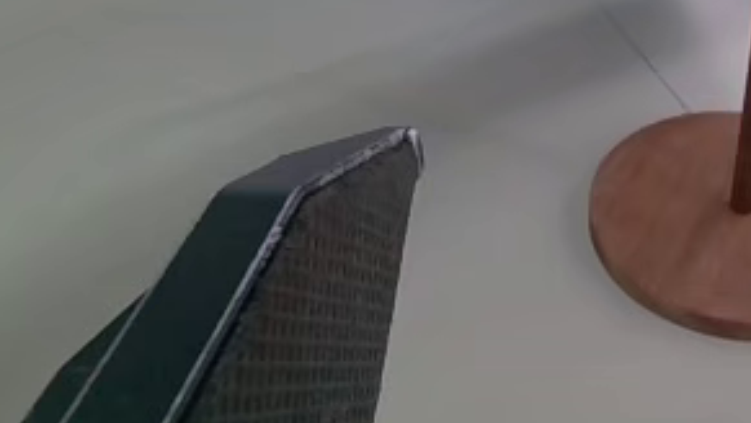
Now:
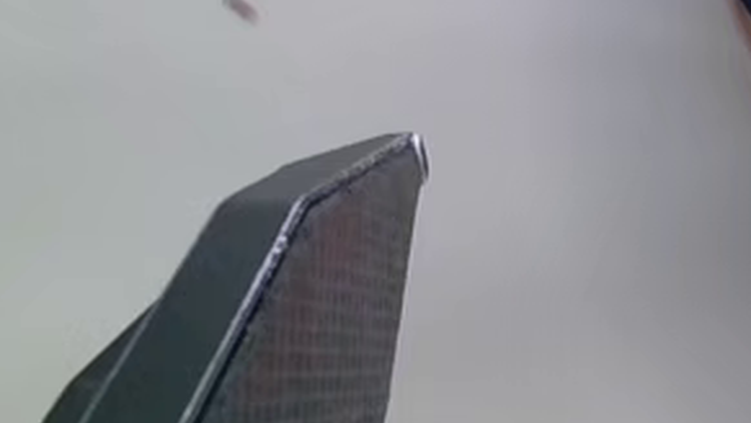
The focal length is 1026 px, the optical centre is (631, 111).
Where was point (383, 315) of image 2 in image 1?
on the gripper
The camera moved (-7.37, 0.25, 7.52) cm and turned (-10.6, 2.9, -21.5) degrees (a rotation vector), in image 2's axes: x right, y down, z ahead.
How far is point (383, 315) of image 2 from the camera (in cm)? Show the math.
In image 1: it moves with the camera, so can't triangulate
Depth by eye ~ 9.0 cm
